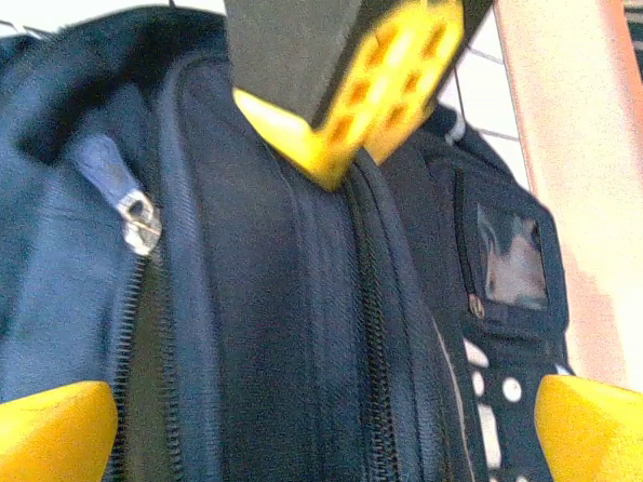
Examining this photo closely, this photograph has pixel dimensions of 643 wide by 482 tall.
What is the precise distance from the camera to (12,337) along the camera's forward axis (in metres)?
0.11

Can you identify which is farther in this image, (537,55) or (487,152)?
(537,55)

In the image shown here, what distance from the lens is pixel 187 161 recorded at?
12.1 cm

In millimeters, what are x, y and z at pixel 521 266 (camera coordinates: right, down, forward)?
(161, 21, 346)

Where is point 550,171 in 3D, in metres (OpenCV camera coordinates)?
(0.275, -0.084, 0.515)

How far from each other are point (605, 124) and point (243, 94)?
0.49 metres

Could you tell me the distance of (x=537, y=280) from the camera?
1.163 ft

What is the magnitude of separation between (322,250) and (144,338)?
0.05 m

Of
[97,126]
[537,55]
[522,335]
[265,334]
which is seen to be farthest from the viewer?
[537,55]

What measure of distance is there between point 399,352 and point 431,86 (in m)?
0.08

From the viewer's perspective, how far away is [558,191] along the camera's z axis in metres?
0.51

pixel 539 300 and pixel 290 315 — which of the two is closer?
pixel 290 315

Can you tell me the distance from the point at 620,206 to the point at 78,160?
1.675ft

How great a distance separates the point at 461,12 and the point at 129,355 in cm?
12.0

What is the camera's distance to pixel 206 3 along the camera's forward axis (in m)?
0.30

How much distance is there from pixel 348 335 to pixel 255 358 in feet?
0.09

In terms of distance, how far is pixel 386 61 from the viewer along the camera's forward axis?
107mm

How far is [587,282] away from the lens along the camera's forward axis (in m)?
0.48

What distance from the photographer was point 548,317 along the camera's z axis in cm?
35.1

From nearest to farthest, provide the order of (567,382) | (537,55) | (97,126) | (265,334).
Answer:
(567,382), (265,334), (97,126), (537,55)

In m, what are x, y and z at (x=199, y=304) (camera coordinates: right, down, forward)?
(-0.030, 0.016, 0.105)

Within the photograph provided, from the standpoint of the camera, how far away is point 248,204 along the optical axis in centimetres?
12.2

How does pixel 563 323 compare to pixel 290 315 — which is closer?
pixel 290 315
